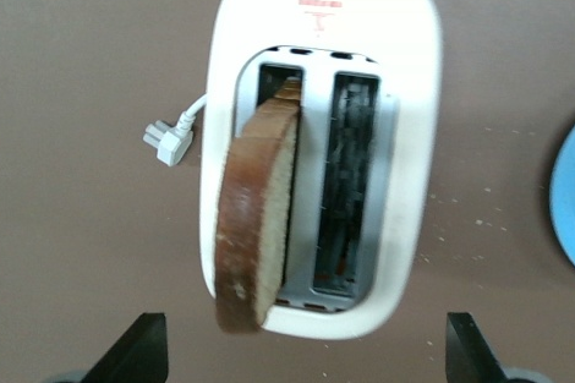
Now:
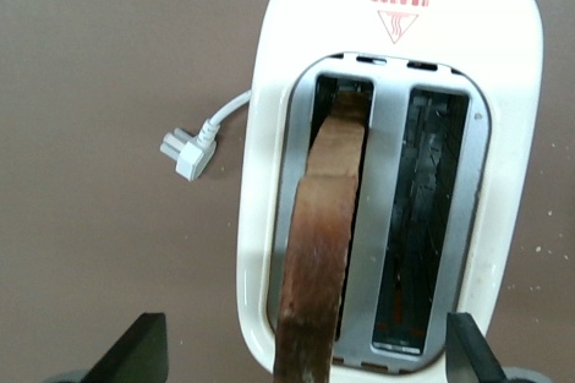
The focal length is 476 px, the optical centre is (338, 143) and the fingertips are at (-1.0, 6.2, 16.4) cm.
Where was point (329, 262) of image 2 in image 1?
[251, 197]
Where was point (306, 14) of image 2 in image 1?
[248, 15]
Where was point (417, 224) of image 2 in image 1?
[349, 190]
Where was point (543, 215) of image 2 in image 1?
[481, 192]
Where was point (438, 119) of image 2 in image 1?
[362, 101]
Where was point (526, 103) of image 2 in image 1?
[426, 83]
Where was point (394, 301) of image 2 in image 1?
[337, 257]
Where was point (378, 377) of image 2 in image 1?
[318, 315]
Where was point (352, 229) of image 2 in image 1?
[292, 188]
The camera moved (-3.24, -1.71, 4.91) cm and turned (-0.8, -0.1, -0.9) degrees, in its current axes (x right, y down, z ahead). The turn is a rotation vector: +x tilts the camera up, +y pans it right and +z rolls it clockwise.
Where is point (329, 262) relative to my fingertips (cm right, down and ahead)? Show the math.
Match in image 1: (251, 197)
Lens distortion: small
With the camera's turn undone = (251, 197) rotated by (0.8, 0.1, 0.9) degrees = (251, 189)
Parallax in x = 251 − 329 = -78 px
Pixels from centre = 251 − 338 = -87 px
Depth = (focal length × move right − pixels from centre × move ahead) ÷ parallax = (476 × (-3.24) − (-87) × 4.91) ÷ (-78) = (-1542.24 − (-427.17)) ÷ (-78) = -1115.07 ÷ (-78) = 14.3 cm
Right of the camera = (x − centre x) × depth ÷ focal length = (329 − 338) × 14.3 ÷ 476 = -0.3 cm
Down from the camera = (y − centre y) × depth ÷ focal length = (262 − 143) × 14.3 ÷ 476 = 3.6 cm
From the fingertips = (right, down, depth) − fingertips = (-0.3, 3.6, 14.3) − (-1.0, 6.2, 16.4) = (0.7, -2.6, -2.1) cm
Between the fingers? no
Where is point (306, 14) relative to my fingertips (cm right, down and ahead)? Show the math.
Match in image 1: (248, 15)
Lens distortion: small
With the camera's turn undone = (248, 15) rotated by (0.8, 0.1, 0.9) degrees = (251, 6)
Parallax in x = 251 − 306 = -55 px
Pixels from centre = 251 − 338 = -87 px
Depth = (focal length × move right − pixels from centre × move ahead) ÷ parallax = (476 × (-3.24) − (-87) × 4.91) ÷ (-55) = (-1542.24 − (-427.17)) ÷ (-55) = -1115.07 ÷ (-55) = 20.3 cm
Right of the camera = (x − centre x) × depth ÷ focal length = (306 − 338) × 20.3 ÷ 476 = -1.4 cm
Down from the camera = (y − centre y) × depth ÷ focal length = (14 − 143) × 20.3 ÷ 476 = -5.5 cm
From the fingertips = (right, down, depth) − fingertips = (-1.4, -5.5, 20.3) − (-1.0, 6.2, 16.4) = (-0.4, -11.7, 3.9) cm
Between the fingers? no
